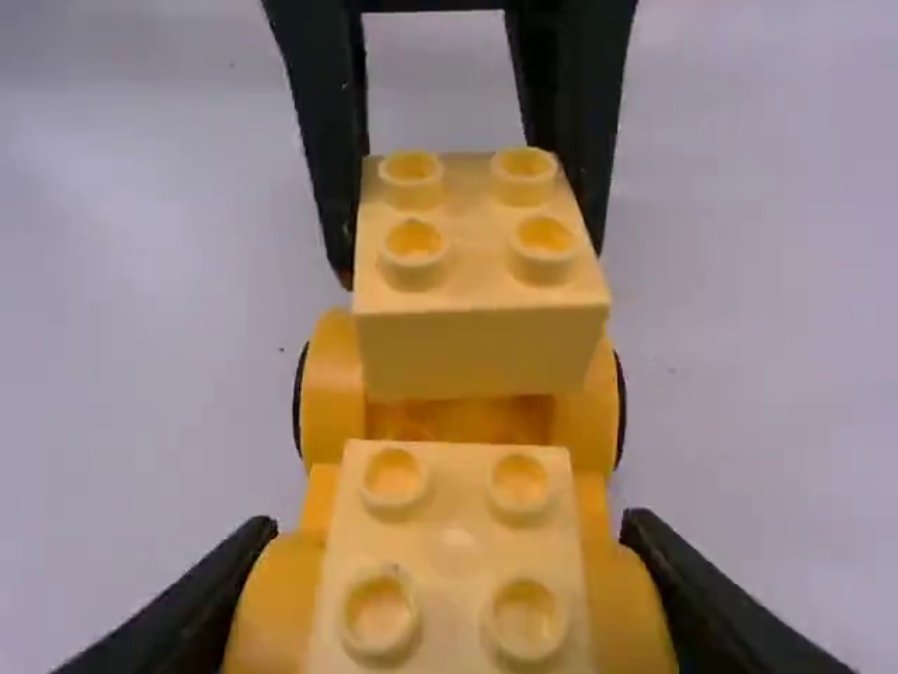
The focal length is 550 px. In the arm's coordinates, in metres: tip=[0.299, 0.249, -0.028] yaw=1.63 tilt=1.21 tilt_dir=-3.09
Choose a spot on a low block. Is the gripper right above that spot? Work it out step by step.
Low block: pixel (449, 541)
Going straight down, the gripper lands at: (454, 545)
Offset right in the image ~ -0.001 m
Offset up in the image ~ -0.012 m
Image right, in the arm's axes = (cos(yaw), sin(yaw)) = (cos(1.63), sin(1.63)) = (-0.059, 0.998)
Image up, in the arm's axes = (-sin(yaw), cos(yaw)) = (-0.998, -0.059)
Move = offset right * image right + offset up * image up = -0.001 * (-0.059, 0.998) + (-0.012) * (-0.998, -0.059) = (0.012, 0.000) m
Goal = tip + move = (0.299, 0.249) + (0.012, 0.000) = (0.311, 0.249) m
Distance to move = sqrt(0.012**2 + 0.000**2) = 0.012 m
Lined up (within 0.02 m)? 0.012 < 0.02, so yes
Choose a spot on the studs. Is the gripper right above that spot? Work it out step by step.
Studs: pixel (416, 246)
Going straight down, the gripper lands at: (454, 545)
Offset right in the image ~ -0.005 m
Offset up in the image ~ 0.023 m
Image right, in the arm's axes = (cos(yaw), sin(yaw)) = (cos(1.63), sin(1.63)) = (-0.059, 0.998)
Image up, in the arm's axes = (-sin(yaw), cos(yaw)) = (-0.998, -0.059)
Move = offset right * image right + offset up * image up = -0.005 * (-0.059, 0.998) + 0.023 * (-0.998, -0.059) = (-0.023, -0.006) m
Goal = tip + move = (0.299, 0.249) + (-0.023, -0.006) = (0.276, 0.243) m
Distance to move = sqrt((-0.023)**2 + (-0.006)**2) = 0.024 m
Lined up (within 0.02 m)? 0.024 >= 0.02, so no
